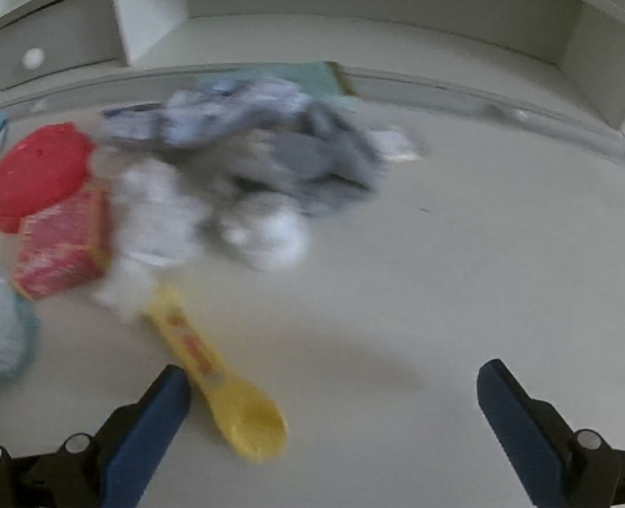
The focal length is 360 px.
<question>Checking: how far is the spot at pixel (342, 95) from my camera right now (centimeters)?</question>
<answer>Approx. 20.4 cm</answer>
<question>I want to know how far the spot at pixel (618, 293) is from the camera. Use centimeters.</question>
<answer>Approx. 14.8 cm</answer>
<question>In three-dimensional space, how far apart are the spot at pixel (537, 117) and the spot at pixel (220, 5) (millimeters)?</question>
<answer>Approx. 361 mm</answer>
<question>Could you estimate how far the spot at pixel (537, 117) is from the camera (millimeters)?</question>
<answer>Approx. 246 mm</answer>
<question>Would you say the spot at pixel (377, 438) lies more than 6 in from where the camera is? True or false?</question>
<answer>False</answer>
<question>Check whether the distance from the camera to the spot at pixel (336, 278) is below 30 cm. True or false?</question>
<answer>True</answer>
